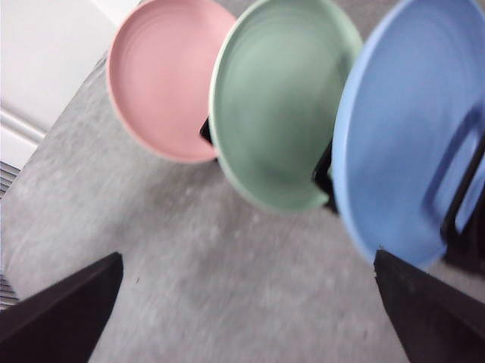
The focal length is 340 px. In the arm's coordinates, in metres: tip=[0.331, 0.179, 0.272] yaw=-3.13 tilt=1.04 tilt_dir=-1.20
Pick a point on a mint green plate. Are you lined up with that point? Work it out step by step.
Mint green plate: at (289, 52)
Where the gripper would land, going straight down: (388, 344)
Offset right in the image ≈ -0.015 m
Offset up in the image ≈ 0.237 m
Image right, in the arm's axes = (cos(yaw), sin(yaw)) = (cos(-3.13), sin(-3.13)) = (-1.000, -0.012)
Image up, in the arm's axes = (-sin(yaw), cos(yaw)) = (0.012, -1.000)
Move = offset right × image right + offset up × image up = -0.015 × (-1.000, -0.012) + 0.237 × (0.012, -1.000) = (0.018, -0.237) m
Goal = tip + move = (0.331, 0.179) + (0.018, -0.237) = (0.349, -0.058) m
Distance to move = √(0.018² + (-0.237)²) = 0.238 m
Lined up (within 0.02 m)? 0.238 ≥ 0.02, so no
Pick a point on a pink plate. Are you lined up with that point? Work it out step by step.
Pink plate: at (164, 51)
Where the gripper would land, going straight down: (388, 344)
Offset right in the image ≈ -0.174 m
Offset up in the image ≈ 0.326 m
Image right, in the arm's axes = (cos(yaw), sin(yaw)) = (cos(-3.13), sin(-3.13)) = (-1.000, -0.012)
Image up, in the arm's axes = (-sin(yaw), cos(yaw)) = (0.012, -1.000)
Move = offset right × image right + offset up × image up = -0.174 × (-1.000, -0.012) + 0.326 × (0.012, -1.000) = (0.178, -0.324) m
Goal = tip + move = (0.331, 0.179) + (0.178, -0.324) = (0.509, -0.145) m
Distance to move = √(0.178² + (-0.324)²) = 0.370 m
Lined up (within 0.02 m)? 0.370 ≥ 0.02, so no
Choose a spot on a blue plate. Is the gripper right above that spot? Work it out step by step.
Blue plate: at (410, 126)
Where the gripper would land, going straight down: (388, 344)
Offset right in the image ≈ 0.065 m
Offset up in the image ≈ 0.144 m
Image right, in the arm's axes = (cos(yaw), sin(yaw)) = (cos(-3.13), sin(-3.13)) = (-1.000, -0.012)
Image up, in the arm's axes = (-sin(yaw), cos(yaw)) = (0.012, -1.000)
Move = offset right × image right + offset up × image up = 0.065 × (-1.000, -0.012) + 0.144 × (0.012, -1.000) = (-0.063, -0.145) m
Goal = tip + move = (0.331, 0.179) + (-0.063, -0.145) = (0.268, 0.034) m
Distance to move = √((-0.063)² + (-0.145)²) = 0.158 m
Lined up (within 0.02 m)? 0.158 ≥ 0.02, so no
